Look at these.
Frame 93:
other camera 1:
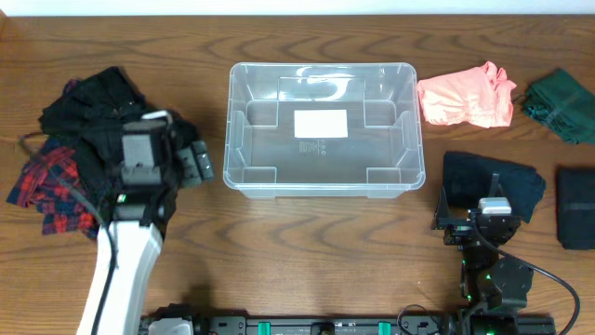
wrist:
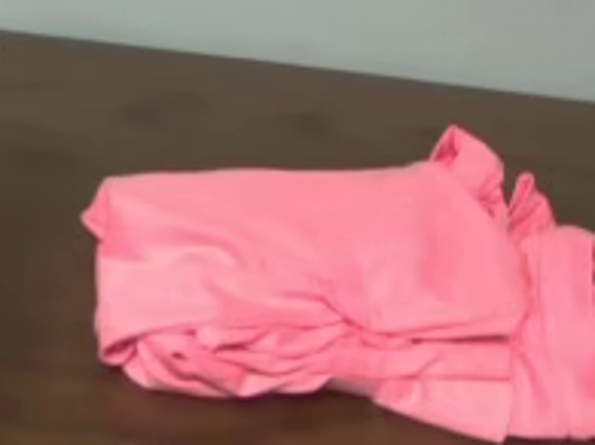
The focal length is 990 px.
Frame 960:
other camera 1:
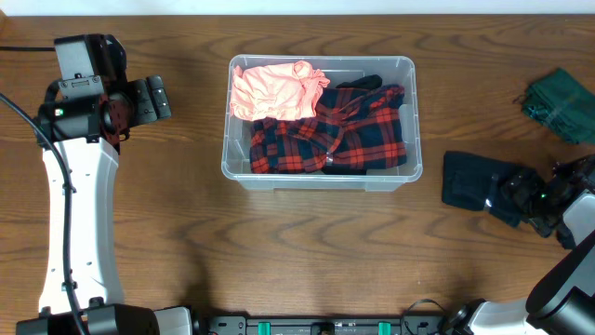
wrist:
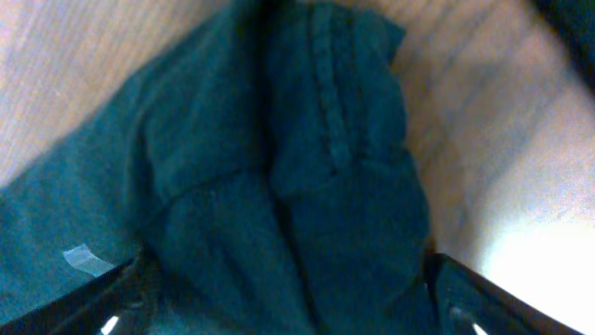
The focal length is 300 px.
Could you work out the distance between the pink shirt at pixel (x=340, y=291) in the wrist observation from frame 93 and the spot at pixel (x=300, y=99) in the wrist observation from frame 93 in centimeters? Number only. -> 24.2
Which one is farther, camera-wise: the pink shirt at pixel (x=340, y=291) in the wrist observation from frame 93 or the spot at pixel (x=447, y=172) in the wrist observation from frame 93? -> spot at pixel (x=447, y=172) in the wrist observation from frame 93
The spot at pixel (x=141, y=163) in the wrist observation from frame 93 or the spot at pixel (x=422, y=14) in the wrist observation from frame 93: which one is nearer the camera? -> spot at pixel (x=141, y=163) in the wrist observation from frame 93
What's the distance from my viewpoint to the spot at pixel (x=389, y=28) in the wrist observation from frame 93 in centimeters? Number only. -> 61.7
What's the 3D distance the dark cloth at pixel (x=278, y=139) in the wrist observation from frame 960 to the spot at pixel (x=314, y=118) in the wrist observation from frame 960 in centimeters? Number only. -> 1.1
